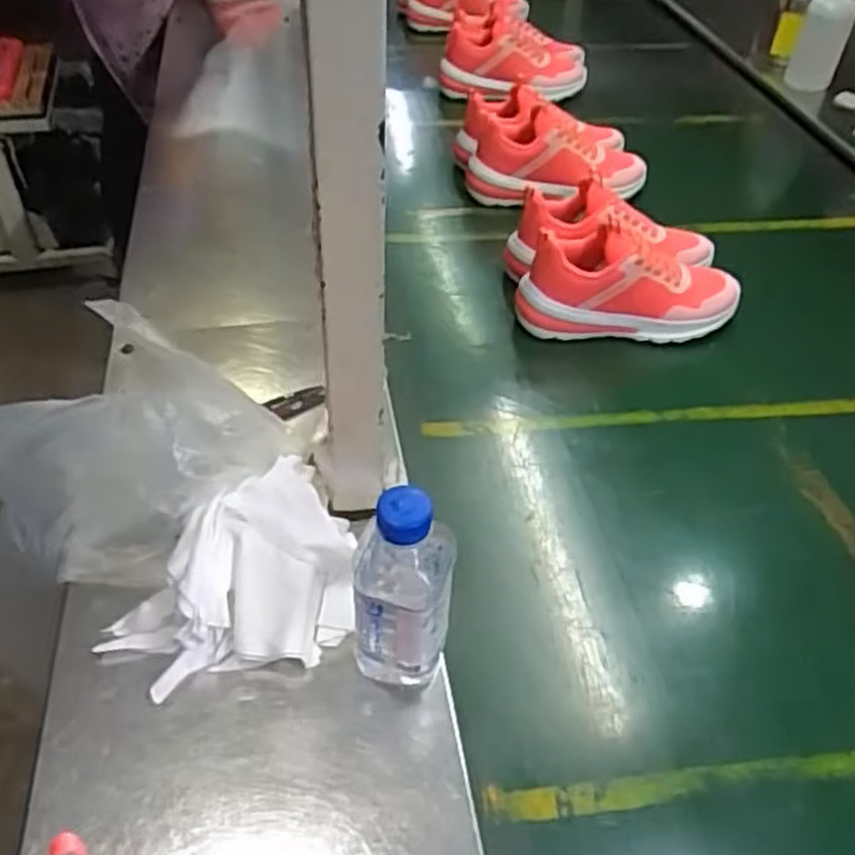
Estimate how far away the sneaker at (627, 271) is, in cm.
86.5
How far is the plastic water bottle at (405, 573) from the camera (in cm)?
50.4
